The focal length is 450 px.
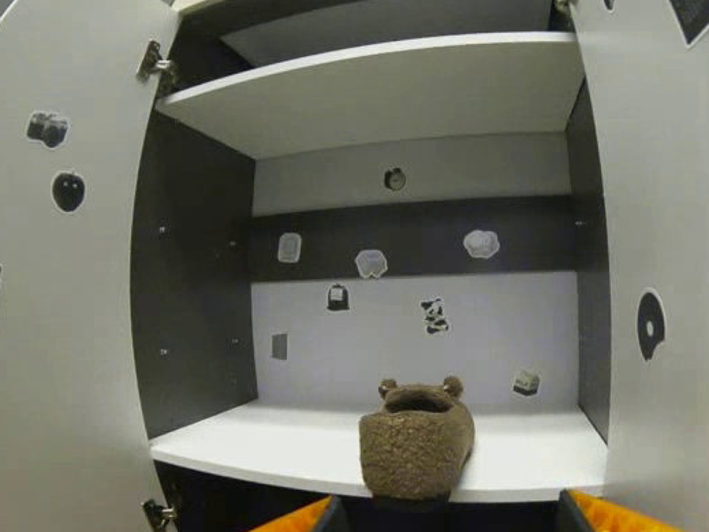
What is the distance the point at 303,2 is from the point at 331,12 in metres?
0.04

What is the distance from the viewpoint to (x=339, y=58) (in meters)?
0.38

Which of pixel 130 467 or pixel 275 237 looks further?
pixel 275 237

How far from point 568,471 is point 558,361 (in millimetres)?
295

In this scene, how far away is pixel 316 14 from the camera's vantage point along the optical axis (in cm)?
49.5

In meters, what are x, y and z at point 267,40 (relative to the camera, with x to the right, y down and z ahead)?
(-0.147, -0.373, 0.555)

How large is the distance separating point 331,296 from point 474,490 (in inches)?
17.45

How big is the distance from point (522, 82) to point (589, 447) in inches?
17.93

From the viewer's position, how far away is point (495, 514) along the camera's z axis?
0.52 meters

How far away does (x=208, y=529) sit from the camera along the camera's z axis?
0.45 meters

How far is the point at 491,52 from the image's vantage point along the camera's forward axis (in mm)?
358

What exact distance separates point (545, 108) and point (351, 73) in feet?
0.82

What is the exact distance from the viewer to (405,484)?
10.47 inches

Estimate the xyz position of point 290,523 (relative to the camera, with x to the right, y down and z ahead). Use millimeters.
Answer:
(-27, 97, 124)

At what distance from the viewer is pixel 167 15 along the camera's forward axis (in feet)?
1.42

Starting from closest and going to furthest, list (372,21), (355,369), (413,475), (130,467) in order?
(413,475) → (130,467) → (372,21) → (355,369)

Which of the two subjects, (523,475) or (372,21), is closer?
(523,475)

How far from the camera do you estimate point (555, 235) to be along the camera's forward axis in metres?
0.60

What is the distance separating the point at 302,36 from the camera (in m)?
0.55

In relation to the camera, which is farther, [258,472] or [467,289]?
[467,289]

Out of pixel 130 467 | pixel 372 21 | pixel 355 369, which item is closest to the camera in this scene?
pixel 130 467

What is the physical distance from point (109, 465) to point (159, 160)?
38.0 cm

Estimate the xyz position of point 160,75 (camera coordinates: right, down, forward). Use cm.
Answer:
(-24.9, -25.9, 44.6)
